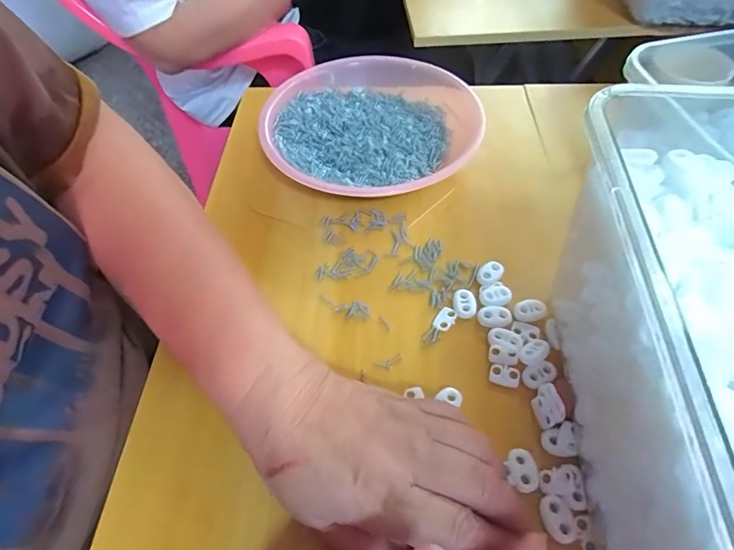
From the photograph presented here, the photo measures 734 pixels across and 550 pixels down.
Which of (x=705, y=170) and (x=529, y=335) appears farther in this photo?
(x=529, y=335)

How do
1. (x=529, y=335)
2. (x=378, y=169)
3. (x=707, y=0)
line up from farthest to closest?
(x=707, y=0), (x=378, y=169), (x=529, y=335)

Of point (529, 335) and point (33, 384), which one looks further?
point (529, 335)

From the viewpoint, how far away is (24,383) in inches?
8.89

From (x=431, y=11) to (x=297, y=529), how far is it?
66.1cm

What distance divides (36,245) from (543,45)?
22.91 inches

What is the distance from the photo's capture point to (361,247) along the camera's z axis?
34.3 cm

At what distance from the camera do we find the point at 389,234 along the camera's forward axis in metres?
0.352

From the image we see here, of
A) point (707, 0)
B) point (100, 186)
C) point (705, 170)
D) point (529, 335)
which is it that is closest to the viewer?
point (705, 170)

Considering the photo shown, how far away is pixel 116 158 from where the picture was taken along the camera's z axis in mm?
264

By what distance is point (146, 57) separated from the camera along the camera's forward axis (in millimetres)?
617

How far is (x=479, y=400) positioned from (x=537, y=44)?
19.14 inches

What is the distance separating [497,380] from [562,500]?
7.2cm

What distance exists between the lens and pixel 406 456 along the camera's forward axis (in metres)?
0.204

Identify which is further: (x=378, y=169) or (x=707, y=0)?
(x=707, y=0)

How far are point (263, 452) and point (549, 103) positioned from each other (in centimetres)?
42.5

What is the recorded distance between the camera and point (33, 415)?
0.720 ft

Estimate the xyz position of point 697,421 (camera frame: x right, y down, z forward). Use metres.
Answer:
(0.090, 0.040, 0.121)

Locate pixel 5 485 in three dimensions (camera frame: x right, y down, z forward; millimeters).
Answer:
(-170, 100, 209)

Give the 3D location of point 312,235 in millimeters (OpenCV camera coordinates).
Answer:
(-43, -31, 353)

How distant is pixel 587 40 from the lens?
544 mm

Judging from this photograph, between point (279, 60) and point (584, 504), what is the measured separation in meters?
0.667

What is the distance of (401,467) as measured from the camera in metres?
0.201
